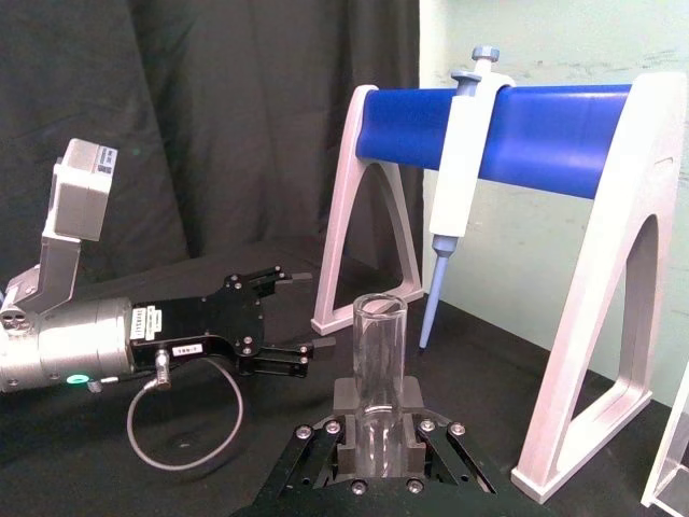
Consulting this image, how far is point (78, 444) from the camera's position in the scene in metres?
0.37

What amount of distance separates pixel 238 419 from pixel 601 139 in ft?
1.10

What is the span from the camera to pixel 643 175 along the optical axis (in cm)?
23.7

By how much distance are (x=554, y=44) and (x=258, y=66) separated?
1.517 feet

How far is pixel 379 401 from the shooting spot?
0.14 metres

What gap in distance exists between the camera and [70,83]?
0.56 m

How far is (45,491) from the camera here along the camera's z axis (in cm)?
33.0

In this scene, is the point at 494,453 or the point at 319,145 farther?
the point at 319,145

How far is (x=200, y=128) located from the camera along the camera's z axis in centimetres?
68.7

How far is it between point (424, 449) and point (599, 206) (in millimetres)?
198

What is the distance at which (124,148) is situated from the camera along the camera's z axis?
0.62 m

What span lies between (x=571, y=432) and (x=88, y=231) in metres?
0.37

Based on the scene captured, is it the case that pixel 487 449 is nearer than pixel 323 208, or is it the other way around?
pixel 487 449

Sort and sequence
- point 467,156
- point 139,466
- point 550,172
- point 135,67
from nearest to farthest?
point 550,172 → point 467,156 → point 139,466 → point 135,67

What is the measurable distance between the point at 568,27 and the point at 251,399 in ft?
2.17

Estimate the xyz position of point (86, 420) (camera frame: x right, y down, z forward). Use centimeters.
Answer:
(-24.2, 15.2, 39.5)

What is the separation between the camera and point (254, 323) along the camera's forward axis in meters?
0.33

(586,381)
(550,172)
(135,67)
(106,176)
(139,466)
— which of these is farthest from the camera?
(135,67)

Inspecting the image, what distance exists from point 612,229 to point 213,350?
0.28 metres

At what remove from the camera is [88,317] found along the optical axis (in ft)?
0.96

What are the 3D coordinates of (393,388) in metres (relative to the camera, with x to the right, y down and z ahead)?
(0.017, 0.043, 0.142)

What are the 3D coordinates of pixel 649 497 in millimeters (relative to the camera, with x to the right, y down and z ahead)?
(215, 167, 296)

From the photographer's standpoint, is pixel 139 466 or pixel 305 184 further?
pixel 305 184
